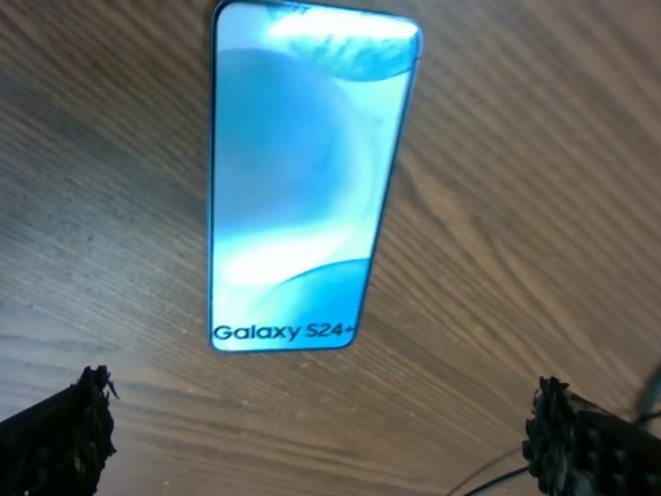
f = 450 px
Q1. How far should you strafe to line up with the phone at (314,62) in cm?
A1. left 0.4

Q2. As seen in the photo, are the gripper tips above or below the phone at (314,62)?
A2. below

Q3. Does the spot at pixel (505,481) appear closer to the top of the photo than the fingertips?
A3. no

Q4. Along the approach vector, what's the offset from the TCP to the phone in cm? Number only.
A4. 10.4

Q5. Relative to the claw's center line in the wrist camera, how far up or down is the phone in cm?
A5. up 6.2

